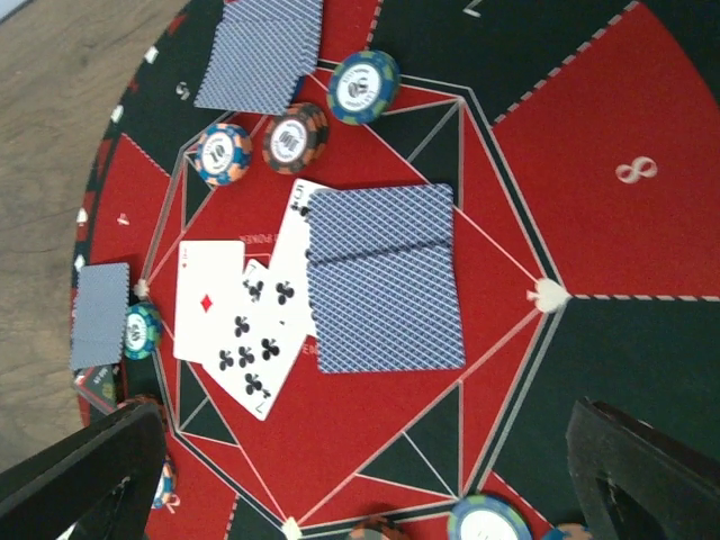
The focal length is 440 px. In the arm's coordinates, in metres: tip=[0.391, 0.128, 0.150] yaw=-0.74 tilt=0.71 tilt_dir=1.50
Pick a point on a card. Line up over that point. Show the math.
Card: at (208, 293)
Where the gripper would land: (494, 365)
Gap right in the image ~ -0.191 m
Gap up in the image ~ 0.039 m
Image right, in the arm's axes = (cos(yaw), sin(yaw)) = (cos(-0.74), sin(-0.74)) = (0.738, -0.674)
Image up, in the arm's axes = (-sin(yaw), cos(yaw)) = (0.674, 0.738)
Move = gap right * image right + gap up * image up = -0.191 * (0.738, -0.674) + 0.039 * (0.674, 0.738) = (-0.115, 0.158) m
Target = tip + move = (0.391, 0.128) + (-0.115, 0.158) = (0.276, 0.286) m
Length of the move = sqrt((-0.115)**2 + 0.158**2) = 0.195 m
Lined up already (within 0.02 m)? 0.195 >= 0.02, so no
